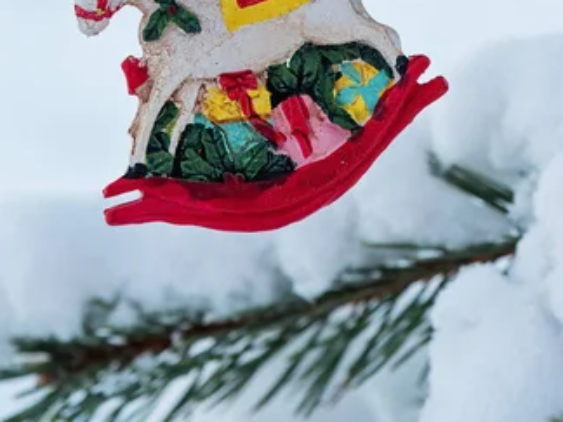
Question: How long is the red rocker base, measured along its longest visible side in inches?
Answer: around 3 inches

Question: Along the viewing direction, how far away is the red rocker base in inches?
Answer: around 16 inches

